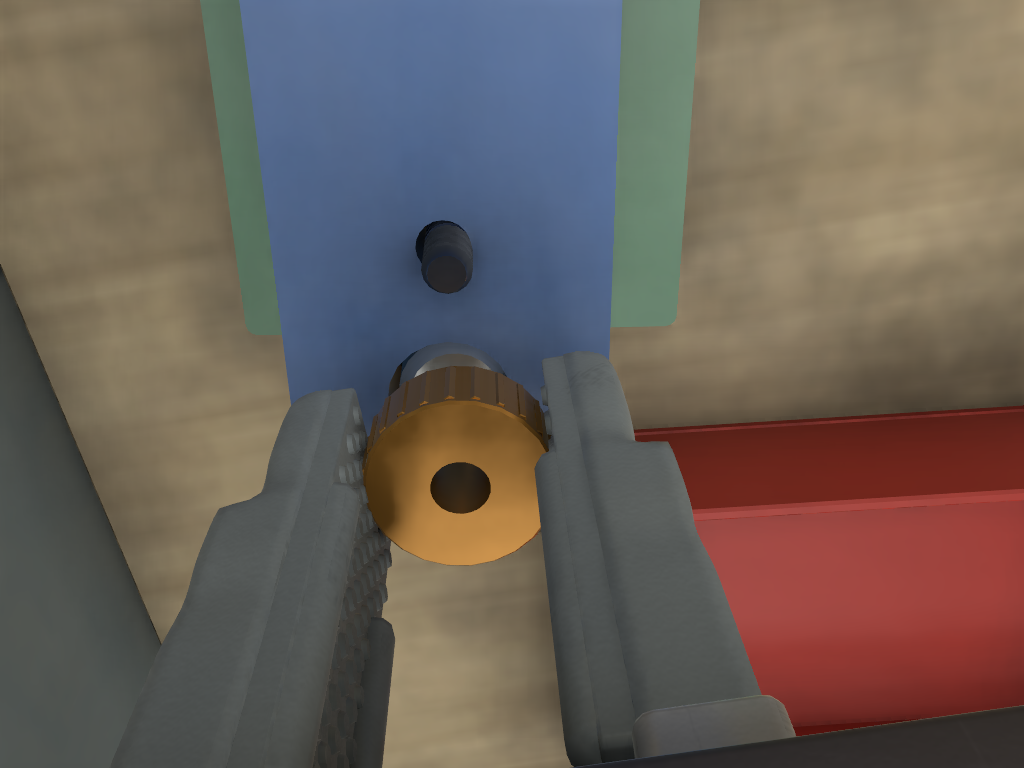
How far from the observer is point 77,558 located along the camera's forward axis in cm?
30.9

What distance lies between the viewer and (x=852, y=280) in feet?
1.00

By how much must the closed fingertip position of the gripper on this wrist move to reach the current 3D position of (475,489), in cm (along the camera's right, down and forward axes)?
(0.2, 0.6, -0.6)

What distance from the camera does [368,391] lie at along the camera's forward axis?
17.1 centimetres

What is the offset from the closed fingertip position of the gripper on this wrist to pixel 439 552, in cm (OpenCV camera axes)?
(-0.3, 1.5, -0.8)

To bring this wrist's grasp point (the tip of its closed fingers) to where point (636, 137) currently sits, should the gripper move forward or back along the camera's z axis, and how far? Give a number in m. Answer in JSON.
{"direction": "forward", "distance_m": 0.098}

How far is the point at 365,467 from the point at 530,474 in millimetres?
23

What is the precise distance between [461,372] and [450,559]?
0.03 metres

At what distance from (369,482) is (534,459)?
24 mm

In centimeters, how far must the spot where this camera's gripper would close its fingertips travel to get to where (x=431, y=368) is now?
2.3

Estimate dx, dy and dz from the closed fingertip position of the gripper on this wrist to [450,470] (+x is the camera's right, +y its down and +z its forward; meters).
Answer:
(-0.002, 0.003, -0.001)

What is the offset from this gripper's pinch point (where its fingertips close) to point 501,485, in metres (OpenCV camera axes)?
(0.006, 0.004, -0.013)

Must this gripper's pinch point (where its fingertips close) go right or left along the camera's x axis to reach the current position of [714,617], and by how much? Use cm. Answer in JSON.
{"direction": "right", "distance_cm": 2.6}

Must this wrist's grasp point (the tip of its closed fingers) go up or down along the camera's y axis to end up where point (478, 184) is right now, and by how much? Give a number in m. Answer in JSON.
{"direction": "up", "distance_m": 0.042}

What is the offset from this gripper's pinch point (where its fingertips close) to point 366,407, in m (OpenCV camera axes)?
(-0.018, -0.006, 0.020)

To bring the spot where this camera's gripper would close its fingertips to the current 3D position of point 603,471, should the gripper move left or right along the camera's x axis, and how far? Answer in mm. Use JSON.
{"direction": "right", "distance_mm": 18}

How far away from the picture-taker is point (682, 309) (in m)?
0.31

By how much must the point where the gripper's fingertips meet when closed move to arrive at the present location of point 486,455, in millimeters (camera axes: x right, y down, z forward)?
(4, 0, -15)

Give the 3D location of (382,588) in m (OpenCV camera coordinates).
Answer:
(-0.019, 0.030, 0.142)

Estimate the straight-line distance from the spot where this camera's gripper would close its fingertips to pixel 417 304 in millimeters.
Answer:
28
